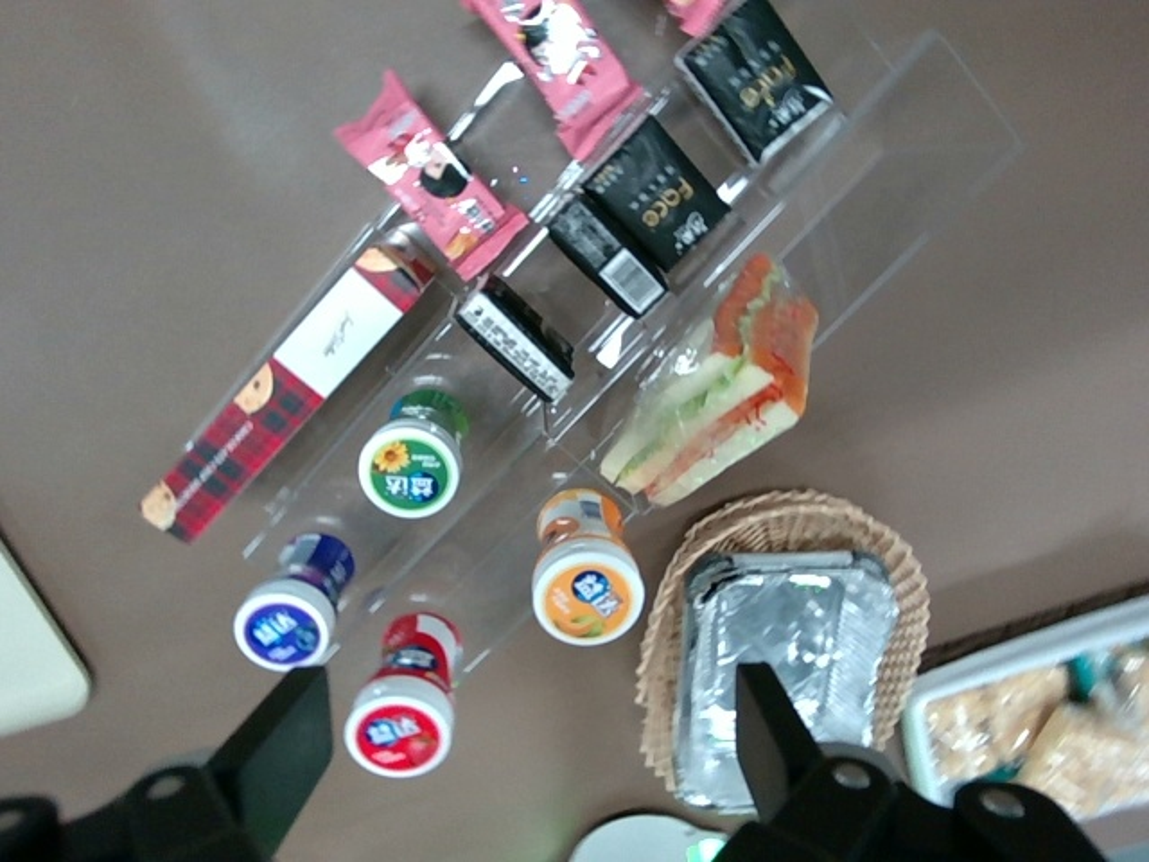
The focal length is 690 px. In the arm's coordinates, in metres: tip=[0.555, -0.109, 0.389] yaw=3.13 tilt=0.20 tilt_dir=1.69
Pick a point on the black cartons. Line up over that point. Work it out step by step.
Black cartons: at (654, 203)
Going straight down, the gripper lands at: (553, 381)
Error right in the picture ≈ 0.060 m
Error up in the picture ≈ 0.096 m
Picture right, in the arm's axes = (cos(yaw), sin(yaw)) = (cos(3.13), sin(3.13)) = (-1.000, 0.012)
Picture up, in the arm's axes = (-sin(yaw), cos(yaw)) = (-0.012, -1.000)
Move = error right × picture right + error up × picture up = 0.060 × (-1.000, 0.012) + 0.096 × (-0.012, -1.000) = (-0.061, -0.095) m
Goal = tip + move = (0.555, -0.109) + (-0.061, -0.095) = (0.494, -0.204) m
Distance to move = √((-0.061)² + (-0.095)²) = 0.113 m
Lined up to begin with (within 0.02 m)? 0.113 ≥ 0.02, so no
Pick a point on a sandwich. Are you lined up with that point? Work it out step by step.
Sandwich: at (724, 392)
Going straight down, the gripper lands at: (553, 381)
Error right in the picture ≈ 0.075 m
Error up in the picture ≈ 0.020 m
Picture right, in the arm's axes = (cos(yaw), sin(yaw)) = (cos(3.13), sin(3.13)) = (-1.000, 0.012)
Picture up, in the arm's axes = (-sin(yaw), cos(yaw)) = (-0.012, -1.000)
Move = error right × picture right + error up × picture up = 0.075 × (-1.000, 0.012) + 0.020 × (-0.012, -1.000) = (-0.075, -0.019) m
Goal = tip + move = (0.555, -0.109) + (-0.075, -0.019) = (0.480, -0.128) m
Distance to move = √((-0.075)² + (-0.019)²) = 0.077 m
Lined up (within 0.02 m)? 0.077 ≥ 0.02, so no
